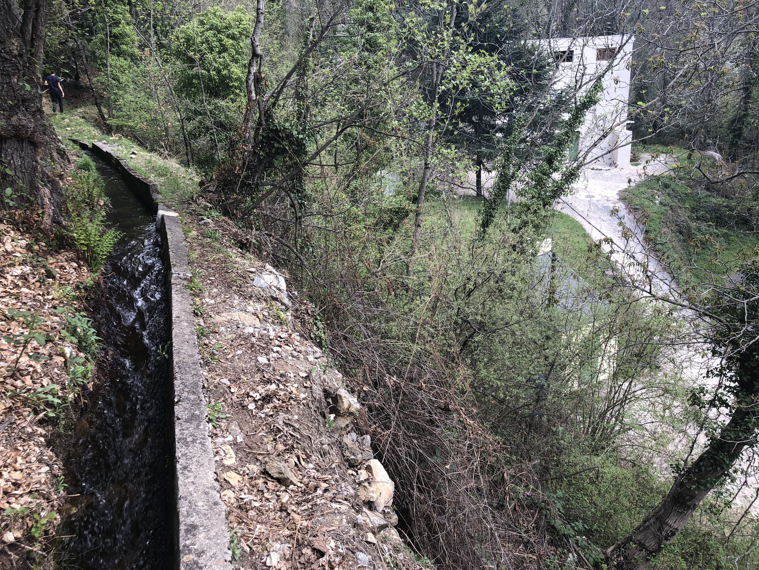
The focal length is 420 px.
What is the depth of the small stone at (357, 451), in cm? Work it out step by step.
Opposite edges: (354, 432), (354, 466)
Real span: about 31.2 cm
Apparent span = 466 - 432 = 34 px
Distance from the camera = focal length * real span / apparent span = 420 * 31.2 / 34 = 385.4 cm
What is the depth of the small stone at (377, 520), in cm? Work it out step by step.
Opposite edges: (362, 508), (387, 527)
Real span: about 24.3 cm
Apparent span = sqrt((387 - 362)^2 + (527 - 508)^2) = 31 px
Distance from the camera = focal length * real span / apparent span = 420 * 24.3 / 31 = 329.2 cm
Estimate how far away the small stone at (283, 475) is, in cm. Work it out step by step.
Opposite edges: (267, 462), (296, 484)
Real span: about 25.7 cm
Apparent span = sqrt((296 - 267)^2 + (484 - 462)^2) = 36 px
Distance from the camera = focal length * real span / apparent span = 420 * 25.7 / 36 = 299.8 cm
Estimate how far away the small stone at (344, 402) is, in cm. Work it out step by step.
Opposite edges: (333, 404), (360, 404)
Real span: about 26.9 cm
Apparent span = 360 - 333 = 27 px
Distance from the camera = focal length * real span / apparent span = 420 * 26.9 / 27 = 418.4 cm
